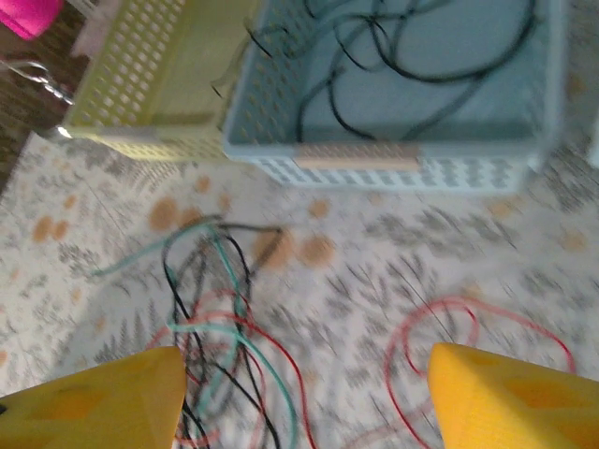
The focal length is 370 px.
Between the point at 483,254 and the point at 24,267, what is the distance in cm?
53.7

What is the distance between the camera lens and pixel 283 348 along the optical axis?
0.274 metres

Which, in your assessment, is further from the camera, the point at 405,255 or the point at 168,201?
the point at 168,201

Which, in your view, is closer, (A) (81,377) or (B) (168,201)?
(A) (81,377)

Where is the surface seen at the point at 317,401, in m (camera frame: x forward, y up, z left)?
(0.263, -0.129, -0.011)

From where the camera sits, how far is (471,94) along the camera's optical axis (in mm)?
285

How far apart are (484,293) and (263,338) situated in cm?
16.9

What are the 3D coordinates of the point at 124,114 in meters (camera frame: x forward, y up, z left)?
(0.425, 0.128, 0.208)

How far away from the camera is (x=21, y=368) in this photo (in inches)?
16.20

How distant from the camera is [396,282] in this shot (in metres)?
0.267

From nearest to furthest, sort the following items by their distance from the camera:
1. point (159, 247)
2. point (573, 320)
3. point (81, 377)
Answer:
point (81, 377), point (573, 320), point (159, 247)

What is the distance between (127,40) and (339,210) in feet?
1.079

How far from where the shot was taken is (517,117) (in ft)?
0.865

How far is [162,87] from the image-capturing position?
45.9 cm

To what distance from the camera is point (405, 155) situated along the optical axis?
204 mm

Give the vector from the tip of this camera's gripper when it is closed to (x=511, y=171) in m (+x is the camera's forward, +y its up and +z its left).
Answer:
(0.121, 0.067, -0.122)

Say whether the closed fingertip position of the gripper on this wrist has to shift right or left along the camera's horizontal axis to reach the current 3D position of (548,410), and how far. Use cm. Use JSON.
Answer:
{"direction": "right", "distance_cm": 4.0}

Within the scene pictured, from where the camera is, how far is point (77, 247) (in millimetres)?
439

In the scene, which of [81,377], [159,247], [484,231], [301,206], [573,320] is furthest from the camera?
[159,247]

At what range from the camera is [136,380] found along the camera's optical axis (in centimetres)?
7.3

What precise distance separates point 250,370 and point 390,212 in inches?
6.62

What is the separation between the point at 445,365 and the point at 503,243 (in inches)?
7.56

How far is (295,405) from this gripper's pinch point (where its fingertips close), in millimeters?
201

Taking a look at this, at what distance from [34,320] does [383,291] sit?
41.5 centimetres

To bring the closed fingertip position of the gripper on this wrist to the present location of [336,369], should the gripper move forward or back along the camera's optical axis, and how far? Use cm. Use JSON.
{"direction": "forward", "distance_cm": 17.2}

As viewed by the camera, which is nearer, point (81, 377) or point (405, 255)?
point (81, 377)

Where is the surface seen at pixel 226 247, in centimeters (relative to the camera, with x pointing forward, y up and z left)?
(34.3, -2.2, 7.1)
